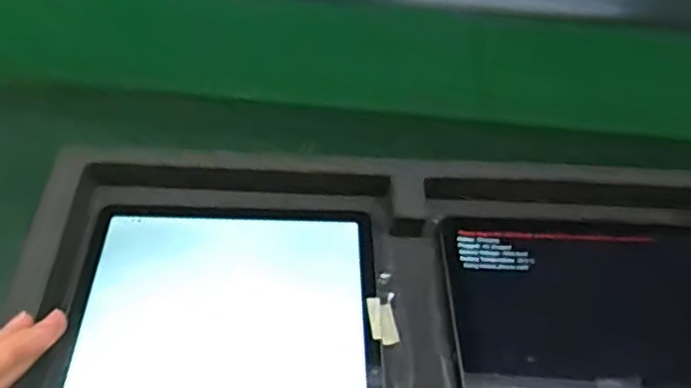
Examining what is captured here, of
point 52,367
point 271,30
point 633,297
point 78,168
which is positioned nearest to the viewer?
point 52,367

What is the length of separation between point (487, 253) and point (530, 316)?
0.339ft

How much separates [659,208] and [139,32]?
414 mm

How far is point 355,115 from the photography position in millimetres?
449

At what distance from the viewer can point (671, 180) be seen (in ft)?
1.309

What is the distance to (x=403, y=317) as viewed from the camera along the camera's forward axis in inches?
13.76

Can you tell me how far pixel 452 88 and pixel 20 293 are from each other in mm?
372

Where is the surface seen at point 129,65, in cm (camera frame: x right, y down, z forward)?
(-18.5, -11.1, 51.4)

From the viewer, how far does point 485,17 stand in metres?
0.530

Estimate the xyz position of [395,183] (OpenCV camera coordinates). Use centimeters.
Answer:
(2.9, -0.8, 38.1)

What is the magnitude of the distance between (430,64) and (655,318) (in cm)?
26.8

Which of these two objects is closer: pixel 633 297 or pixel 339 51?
pixel 633 297

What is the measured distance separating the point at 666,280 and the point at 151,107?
0.359m

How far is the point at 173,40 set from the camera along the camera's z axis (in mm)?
531

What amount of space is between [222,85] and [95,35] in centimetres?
11.7

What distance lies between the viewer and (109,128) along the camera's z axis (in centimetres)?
44.1

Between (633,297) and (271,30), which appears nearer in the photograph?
(633,297)

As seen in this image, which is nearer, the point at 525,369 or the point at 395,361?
the point at 395,361

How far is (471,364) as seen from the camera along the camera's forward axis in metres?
0.471

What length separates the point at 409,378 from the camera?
33.1 cm

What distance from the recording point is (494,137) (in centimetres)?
43.8

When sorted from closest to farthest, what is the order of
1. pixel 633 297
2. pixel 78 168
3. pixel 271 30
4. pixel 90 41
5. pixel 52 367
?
pixel 52 367
pixel 78 168
pixel 633 297
pixel 90 41
pixel 271 30

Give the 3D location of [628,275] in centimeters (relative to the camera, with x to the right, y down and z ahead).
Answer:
(17.8, 5.0, 41.4)
